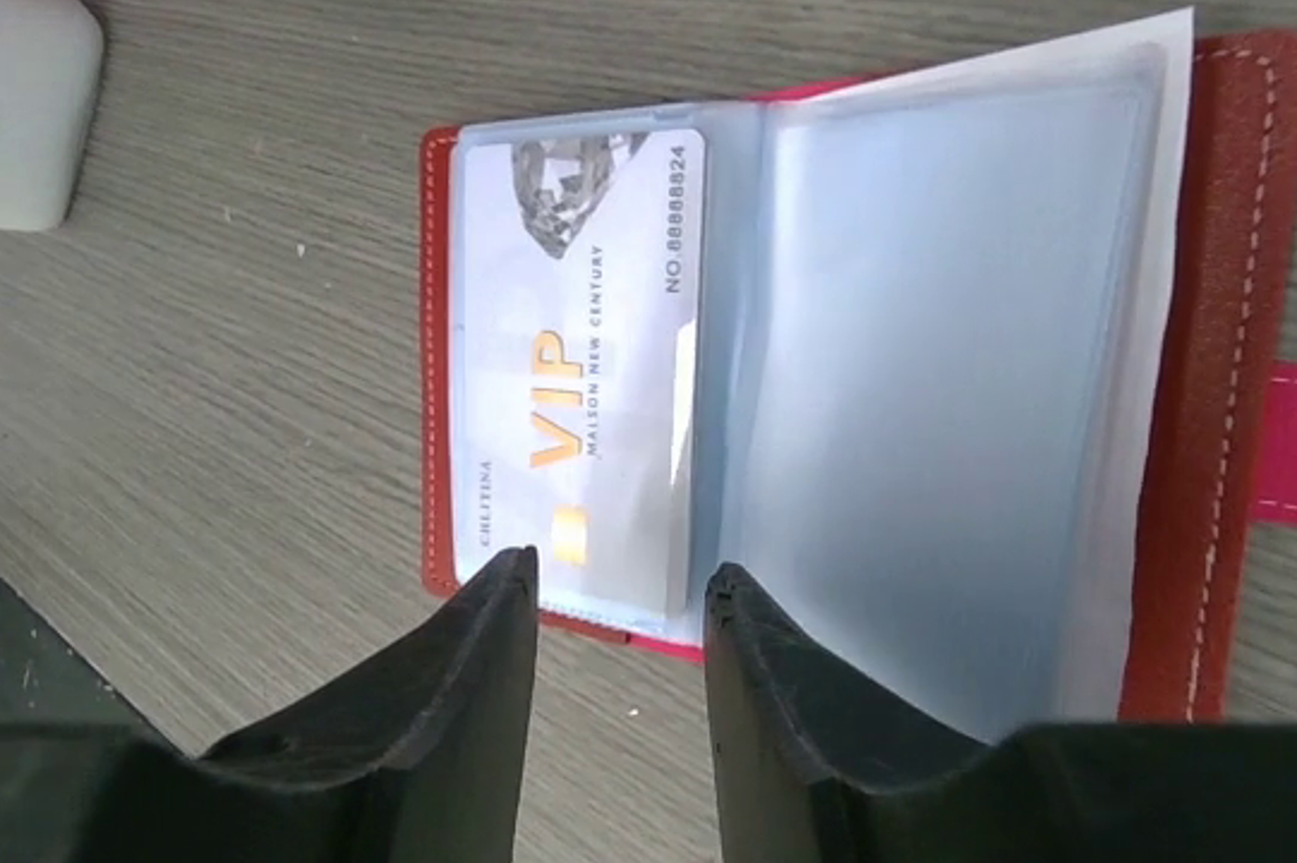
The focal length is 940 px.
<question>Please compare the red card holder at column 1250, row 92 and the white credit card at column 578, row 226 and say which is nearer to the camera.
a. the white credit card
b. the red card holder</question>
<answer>b.</answer>
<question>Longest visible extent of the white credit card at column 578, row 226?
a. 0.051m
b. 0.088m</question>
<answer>b.</answer>
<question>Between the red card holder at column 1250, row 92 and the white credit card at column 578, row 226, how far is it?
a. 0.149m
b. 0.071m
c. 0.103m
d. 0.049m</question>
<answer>c.</answer>
